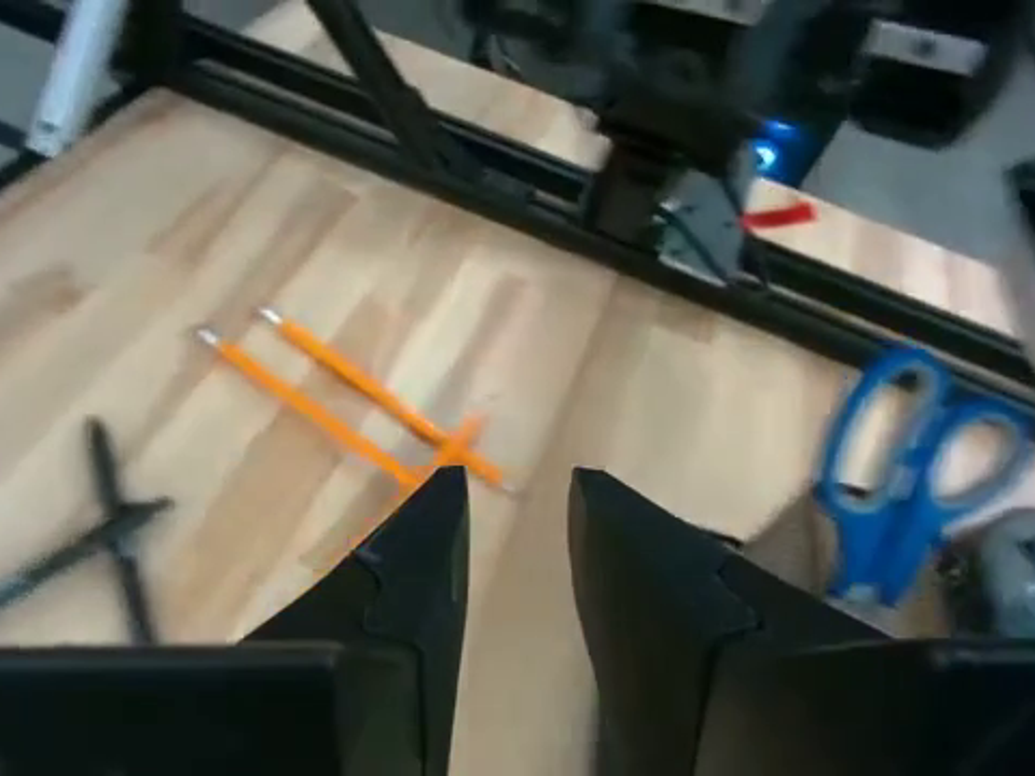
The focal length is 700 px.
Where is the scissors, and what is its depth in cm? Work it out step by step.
Pixel: (891, 520)
Edges: (834, 415), (945, 526)
Size in pixels = √((945 - 834)² + (526 - 415)²) = 157 px
Physical size ≈ 5.9 cm
Depth = focal length × physical size / size in pixels = 700 × 5.9 / 157 = 26.3 cm
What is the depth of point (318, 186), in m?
0.49
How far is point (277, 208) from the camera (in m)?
0.47
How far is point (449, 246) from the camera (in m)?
0.47
